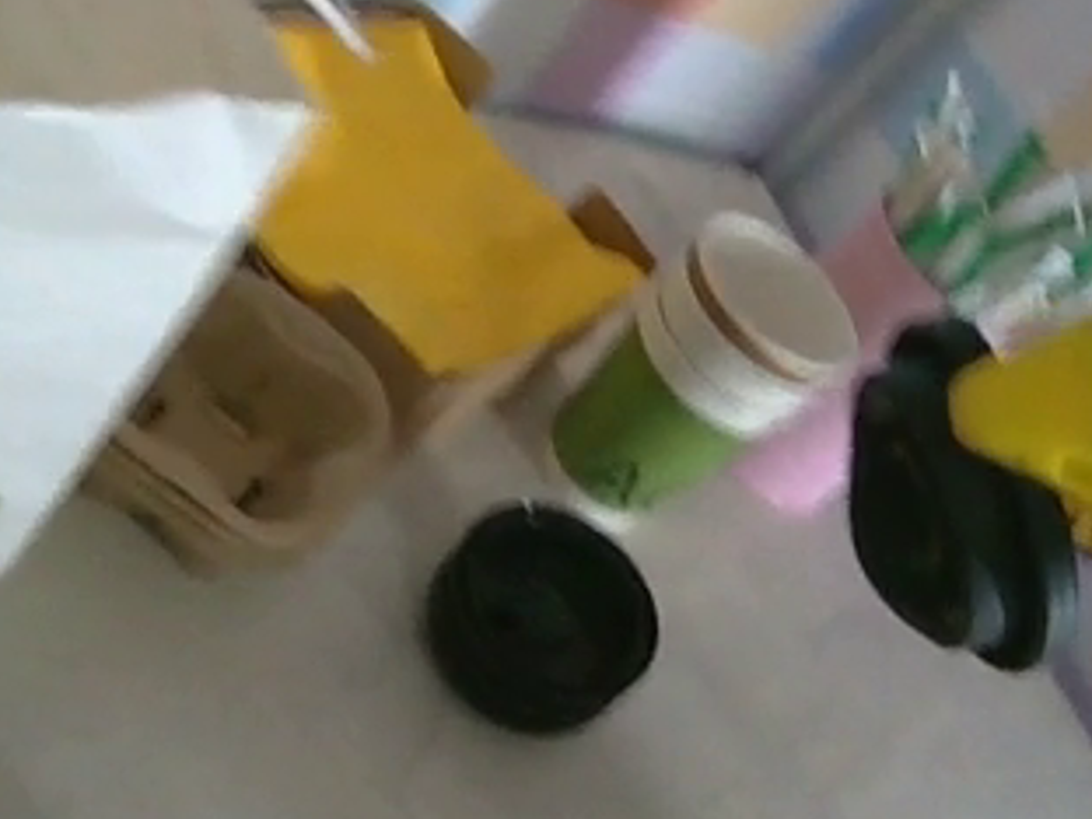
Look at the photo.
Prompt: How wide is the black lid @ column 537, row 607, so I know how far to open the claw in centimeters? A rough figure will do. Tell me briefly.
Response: I'd estimate 8cm.

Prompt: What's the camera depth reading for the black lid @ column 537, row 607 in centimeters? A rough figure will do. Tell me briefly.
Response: That's 56cm.

